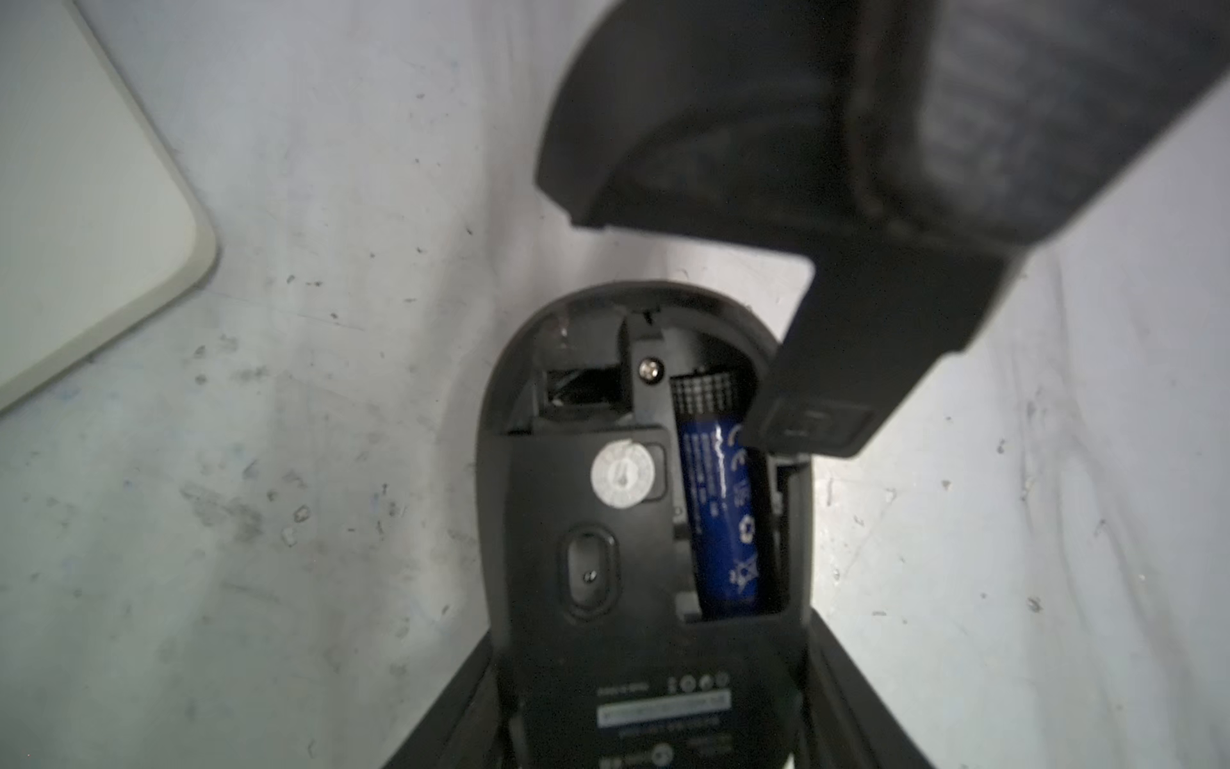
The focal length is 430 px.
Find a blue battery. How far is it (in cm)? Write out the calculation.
Position in the image: (715, 457)
Opposite edges: (687, 498), (751, 490)
Span in pixels = sqrt((751 - 687)^2 + (498 - 490)^2) = 64 px
Real span: about 1.0 cm
Distance from the camera = focal length * real span / span in pixels = 430 * 1.0 / 64 = 6.7 cm
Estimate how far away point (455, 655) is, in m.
0.093
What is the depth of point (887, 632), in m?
0.101
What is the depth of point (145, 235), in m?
0.094
